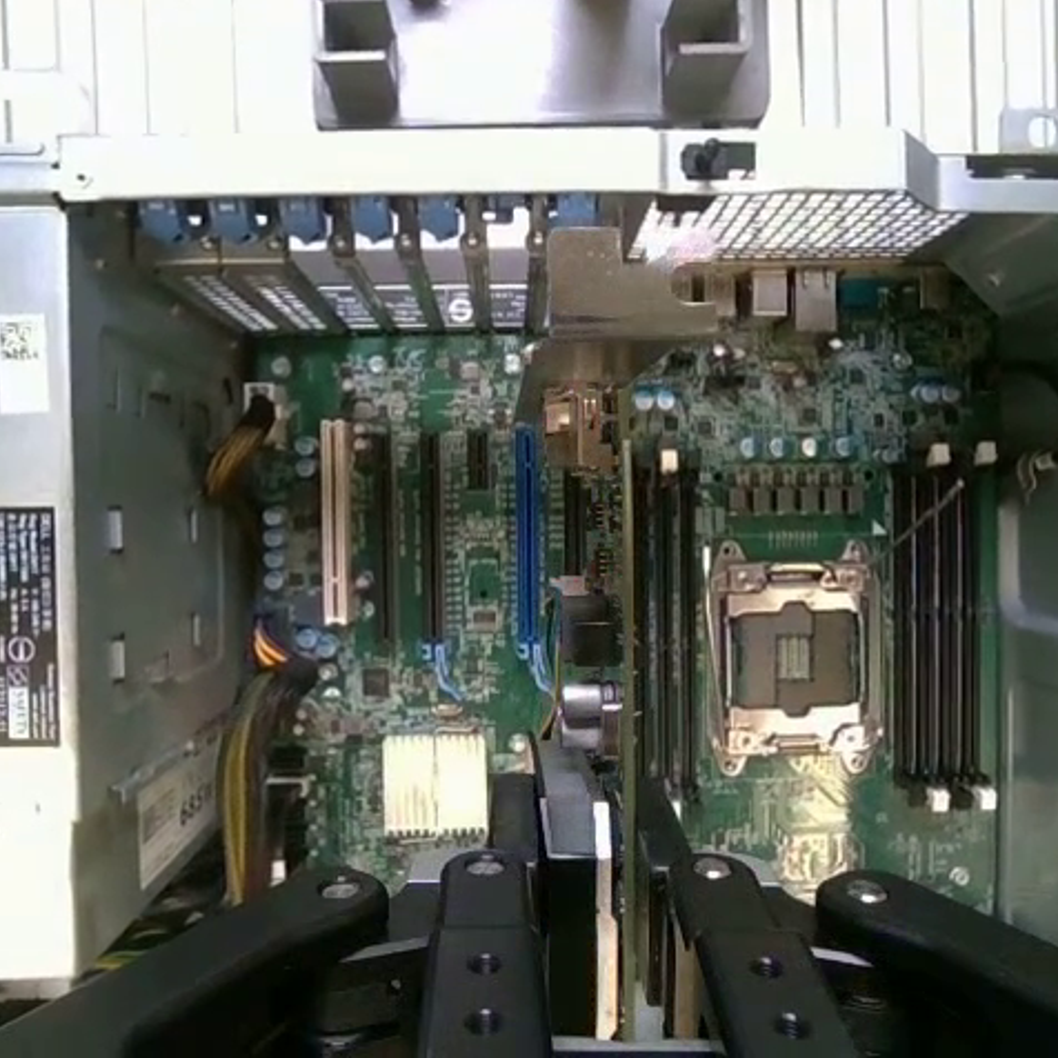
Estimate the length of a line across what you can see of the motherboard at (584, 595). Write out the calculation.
Physical span ≈ 31.8 cm
Edge pixels: (256, 602), (989, 588)
Apparent span = sqrt((989 - 256)^2 + (602 - 588)^2) = 733 px
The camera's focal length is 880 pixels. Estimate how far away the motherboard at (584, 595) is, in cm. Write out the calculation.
Distance = focal length * physical span / apparent span = 880 * 31.8 / 733 = 38.2 cm
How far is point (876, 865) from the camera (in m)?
0.383
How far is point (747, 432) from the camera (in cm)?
37.9
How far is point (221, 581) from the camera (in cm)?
35.0
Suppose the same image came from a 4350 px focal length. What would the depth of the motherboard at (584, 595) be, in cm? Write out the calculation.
Distance = focal length * physical span / apparent span = 4350 * 31.8 / 733 = 188.7 cm
